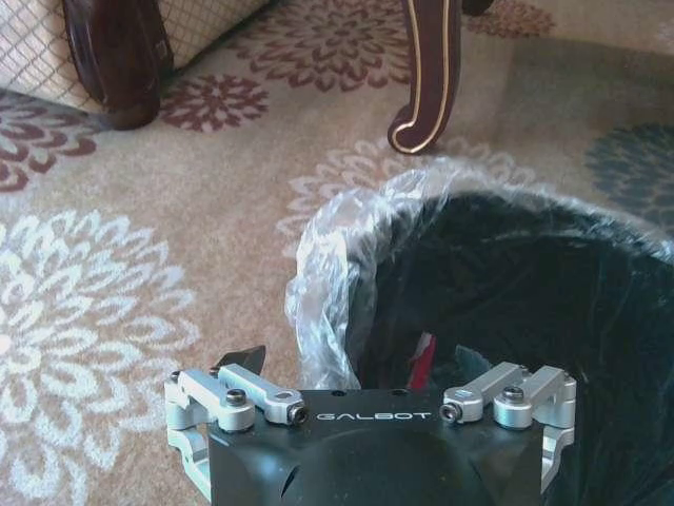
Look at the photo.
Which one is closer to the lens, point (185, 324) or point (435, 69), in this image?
point (185, 324)

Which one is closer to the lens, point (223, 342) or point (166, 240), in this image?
point (223, 342)

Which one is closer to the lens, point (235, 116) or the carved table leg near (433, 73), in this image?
the carved table leg near (433, 73)

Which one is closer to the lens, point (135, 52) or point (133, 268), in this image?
point (133, 268)

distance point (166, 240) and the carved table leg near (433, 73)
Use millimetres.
461 millimeters

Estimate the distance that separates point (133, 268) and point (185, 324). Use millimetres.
125 millimeters

